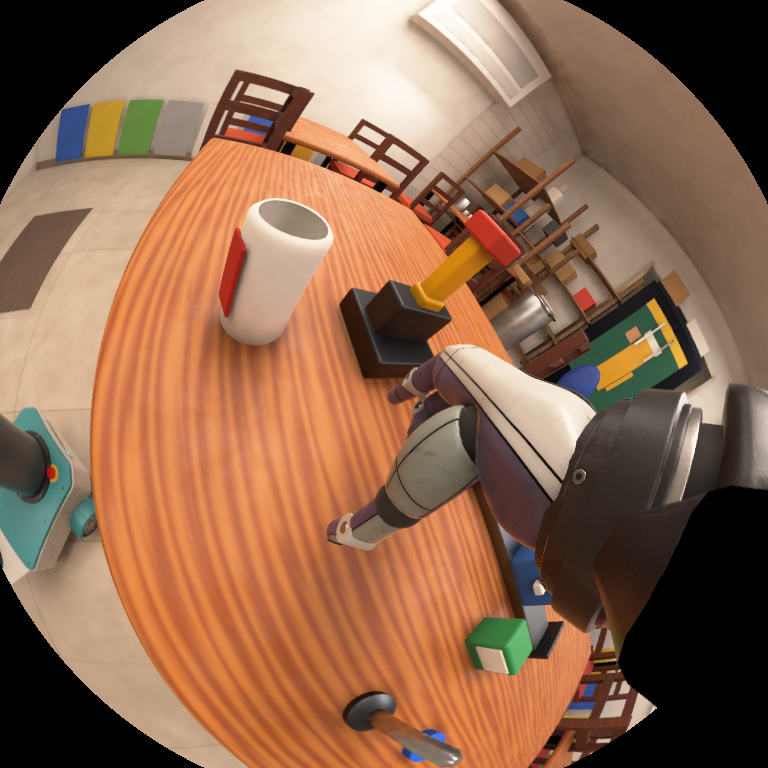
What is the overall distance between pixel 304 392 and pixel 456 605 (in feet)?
0.931

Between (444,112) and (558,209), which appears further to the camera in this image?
(558,209)

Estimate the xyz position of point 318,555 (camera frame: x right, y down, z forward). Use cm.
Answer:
(-5.1, 13.3, 16.2)

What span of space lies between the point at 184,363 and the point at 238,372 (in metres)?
0.050

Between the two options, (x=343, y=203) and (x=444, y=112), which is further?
(x=444, y=112)

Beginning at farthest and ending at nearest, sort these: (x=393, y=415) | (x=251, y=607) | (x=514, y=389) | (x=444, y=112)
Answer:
(x=444, y=112) → (x=393, y=415) → (x=251, y=607) → (x=514, y=389)

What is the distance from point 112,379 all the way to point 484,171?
13.162ft

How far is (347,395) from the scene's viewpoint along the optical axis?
0.840 feet

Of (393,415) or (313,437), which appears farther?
(393,415)

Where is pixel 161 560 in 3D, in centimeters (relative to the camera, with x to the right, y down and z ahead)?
(-14.6, 11.6, 9.2)

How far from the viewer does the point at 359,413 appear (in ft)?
0.835

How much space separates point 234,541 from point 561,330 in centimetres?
391.4

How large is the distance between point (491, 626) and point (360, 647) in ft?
0.537

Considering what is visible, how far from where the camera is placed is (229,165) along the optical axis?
324mm

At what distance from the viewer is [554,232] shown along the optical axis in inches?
73.75

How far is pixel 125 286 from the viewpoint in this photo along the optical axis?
143 mm

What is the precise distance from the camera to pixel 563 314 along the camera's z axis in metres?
2.901

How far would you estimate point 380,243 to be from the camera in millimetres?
492

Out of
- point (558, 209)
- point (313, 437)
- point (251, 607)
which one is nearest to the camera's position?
point (251, 607)

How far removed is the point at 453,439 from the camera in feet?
0.257

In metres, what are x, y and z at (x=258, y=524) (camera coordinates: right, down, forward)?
(-0.090, 0.101, 0.149)

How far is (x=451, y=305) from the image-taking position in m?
0.547

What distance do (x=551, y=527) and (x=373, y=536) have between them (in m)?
0.084
